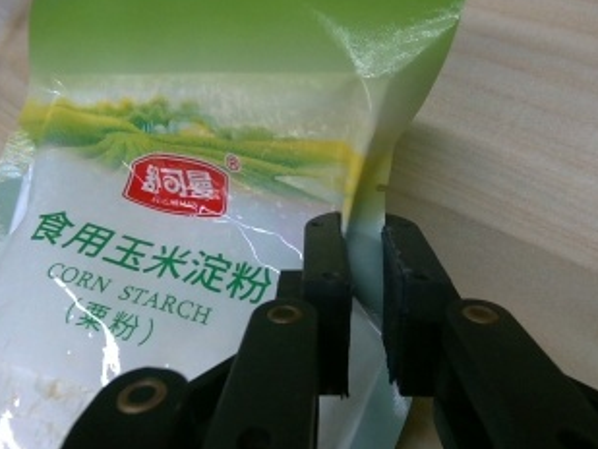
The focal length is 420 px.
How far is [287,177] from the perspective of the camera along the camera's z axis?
102mm

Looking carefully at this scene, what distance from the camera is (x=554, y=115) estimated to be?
0.114m

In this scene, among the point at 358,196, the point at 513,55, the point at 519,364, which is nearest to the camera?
the point at 519,364

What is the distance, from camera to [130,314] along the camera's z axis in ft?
0.358

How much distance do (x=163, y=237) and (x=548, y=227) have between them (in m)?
0.103

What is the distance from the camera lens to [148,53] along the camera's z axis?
13.3 centimetres

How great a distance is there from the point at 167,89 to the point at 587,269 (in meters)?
0.123

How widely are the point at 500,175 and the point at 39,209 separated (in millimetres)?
134

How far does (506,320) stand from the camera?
6.6cm

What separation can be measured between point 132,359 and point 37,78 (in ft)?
0.339

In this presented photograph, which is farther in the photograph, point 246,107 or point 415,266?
point 246,107

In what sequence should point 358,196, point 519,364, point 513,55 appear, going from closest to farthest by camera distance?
point 519,364
point 358,196
point 513,55

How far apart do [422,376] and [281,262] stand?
38mm

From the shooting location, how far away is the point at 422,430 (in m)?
0.113

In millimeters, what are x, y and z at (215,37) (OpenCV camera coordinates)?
(-25, -56, 127)

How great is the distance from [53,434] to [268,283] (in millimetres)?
60

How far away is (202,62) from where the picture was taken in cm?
11.4

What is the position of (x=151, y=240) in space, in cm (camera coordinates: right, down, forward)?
(-4.1, 0.5, 12.1)

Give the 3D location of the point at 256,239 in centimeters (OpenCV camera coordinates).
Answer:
(-1.0, 0.3, 9.7)

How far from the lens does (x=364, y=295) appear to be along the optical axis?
0.090 metres

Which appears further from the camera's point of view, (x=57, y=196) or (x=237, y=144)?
(x=57, y=196)

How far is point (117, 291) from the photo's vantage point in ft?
0.369

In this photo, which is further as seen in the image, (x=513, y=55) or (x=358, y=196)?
(x=513, y=55)
